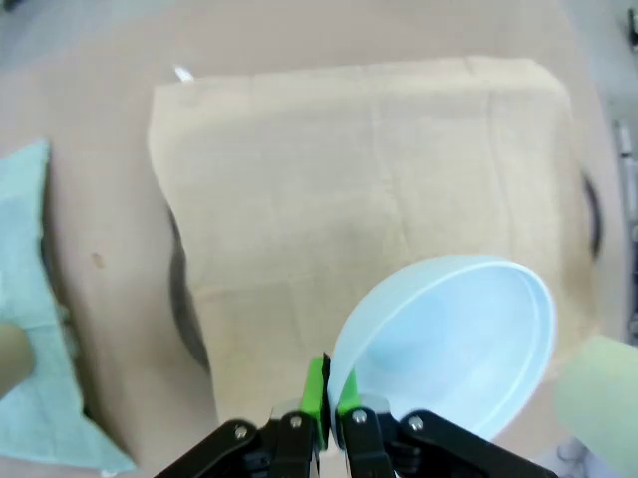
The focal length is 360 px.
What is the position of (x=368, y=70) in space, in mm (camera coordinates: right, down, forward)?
(50, -163, 305)

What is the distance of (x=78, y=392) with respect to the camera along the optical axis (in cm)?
26.2

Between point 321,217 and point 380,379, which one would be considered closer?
point 380,379

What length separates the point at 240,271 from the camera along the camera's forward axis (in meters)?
0.281

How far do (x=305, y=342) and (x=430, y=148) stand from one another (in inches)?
7.95

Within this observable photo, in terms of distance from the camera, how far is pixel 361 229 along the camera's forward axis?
298 mm

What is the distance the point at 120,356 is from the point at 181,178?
17.0 cm

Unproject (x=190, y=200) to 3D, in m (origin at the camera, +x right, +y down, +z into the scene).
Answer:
(-0.098, -0.037, 0.275)

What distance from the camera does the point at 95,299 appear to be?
277 mm

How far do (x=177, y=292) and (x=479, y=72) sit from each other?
1.189 feet

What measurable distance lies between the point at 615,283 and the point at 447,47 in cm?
34.3

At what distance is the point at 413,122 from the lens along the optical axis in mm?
306

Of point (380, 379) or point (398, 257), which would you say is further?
point (398, 257)

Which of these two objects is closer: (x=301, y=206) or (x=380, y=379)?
(x=380, y=379)

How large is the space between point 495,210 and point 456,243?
56 millimetres

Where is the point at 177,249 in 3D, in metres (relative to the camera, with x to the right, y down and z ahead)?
(-0.113, 0.002, 0.285)

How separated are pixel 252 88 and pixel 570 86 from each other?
1.211 feet

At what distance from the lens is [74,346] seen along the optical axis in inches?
10.77

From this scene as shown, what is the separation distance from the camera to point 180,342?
0.966 ft

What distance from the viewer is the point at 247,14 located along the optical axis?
279 millimetres

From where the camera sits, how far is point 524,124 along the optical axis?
1.038 ft
